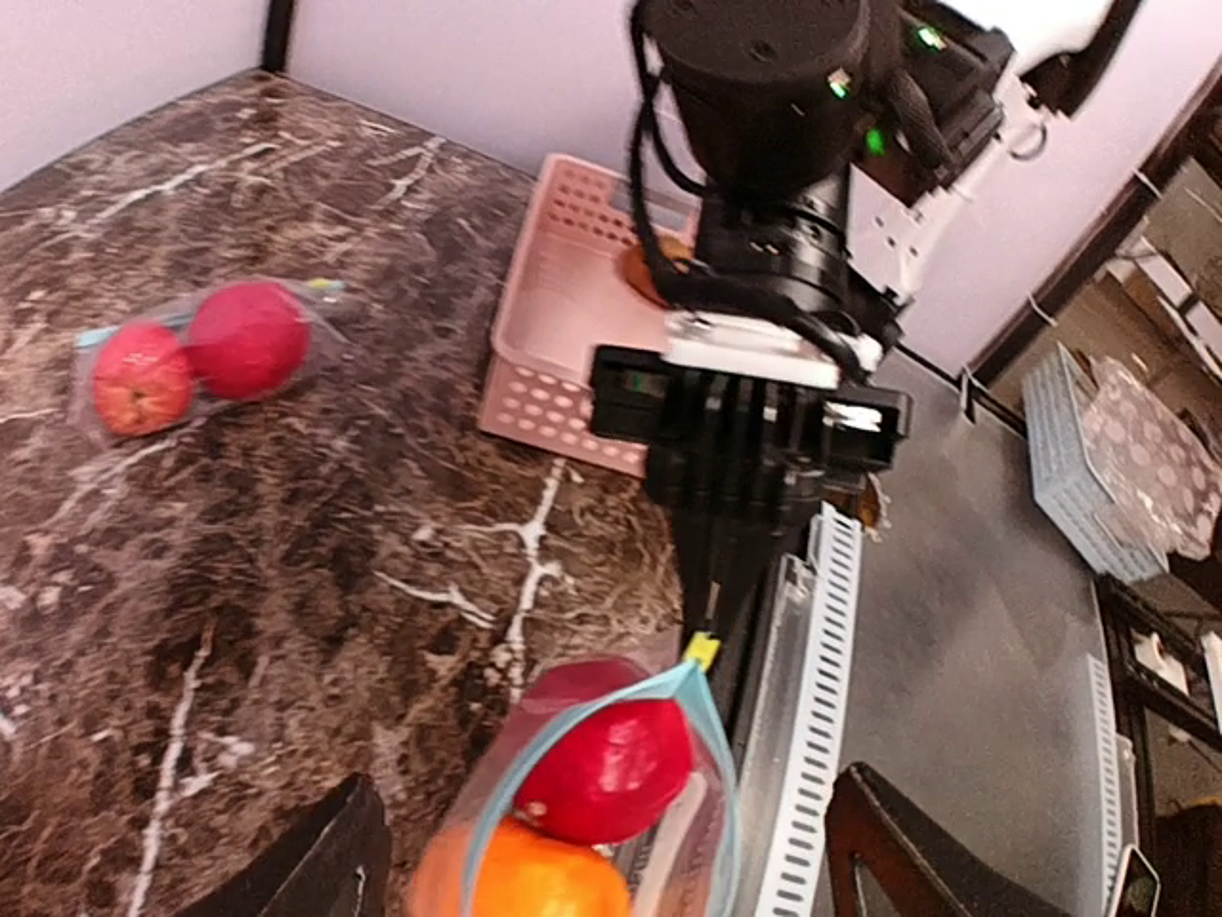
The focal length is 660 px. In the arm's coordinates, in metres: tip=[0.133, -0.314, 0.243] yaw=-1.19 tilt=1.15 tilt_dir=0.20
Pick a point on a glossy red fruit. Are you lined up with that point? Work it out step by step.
Glossy red fruit: at (249, 335)
Going straight down, the gripper lands at: (473, 861)
Error right in the image ≈ -0.148 m
Error up in the image ≈ 0.248 m
Image right, in the arm's axes = (cos(yaw), sin(yaw)) = (cos(-1.19), sin(-1.19)) = (0.372, -0.928)
Image up, in the arm's axes = (-sin(yaw), cos(yaw)) = (0.928, 0.372)
Move = error right · image right + error up · image up = -0.148 · (0.372, -0.928) + 0.248 · (0.928, 0.372) = (0.175, 0.230) m
New position = tip + move = (0.133, -0.314) + (0.175, 0.230) = (0.308, -0.084) m
Distance to move = √(0.175² + 0.230²) = 0.289 m
Lined up (within 0.02 m)? 0.289 ≥ 0.02, so no
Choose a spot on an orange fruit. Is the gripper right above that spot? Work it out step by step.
Orange fruit: at (531, 874)
Going straight down, the gripper lands at: (473, 861)
Error right in the image ≈ 0.020 m
Error up in the image ≈ -0.003 m
Image right, in the arm's axes = (cos(yaw), sin(yaw)) = (cos(-1.19), sin(-1.19)) = (0.372, -0.928)
Image up, in the arm's axes = (-sin(yaw), cos(yaw)) = (0.928, 0.372)
Move = error right · image right + error up · image up = 0.020 · (0.372, -0.928) + (-0.003) · (0.928, 0.372) = (0.005, -0.020) m
New position = tip + move = (0.133, -0.314) + (0.005, -0.020) = (0.138, -0.334) m
Distance to move = √(0.005² + (-0.020)²) = 0.021 m
Lined up (within 0.02 m)? 0.021 ≥ 0.02, so no
